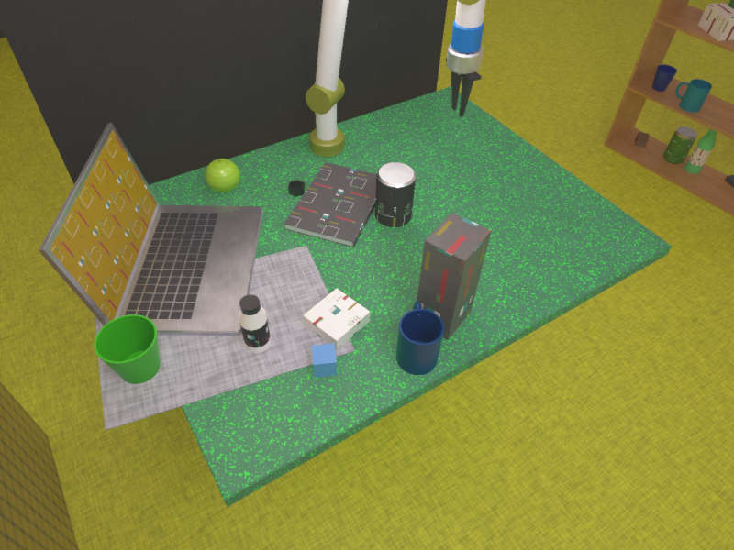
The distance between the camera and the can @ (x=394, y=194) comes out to 104.3 cm.
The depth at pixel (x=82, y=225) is 86.3 cm.
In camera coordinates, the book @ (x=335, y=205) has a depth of 113.1 cm.
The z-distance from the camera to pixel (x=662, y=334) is 180.8 cm.
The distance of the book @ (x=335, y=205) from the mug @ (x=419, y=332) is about 35.5 cm.
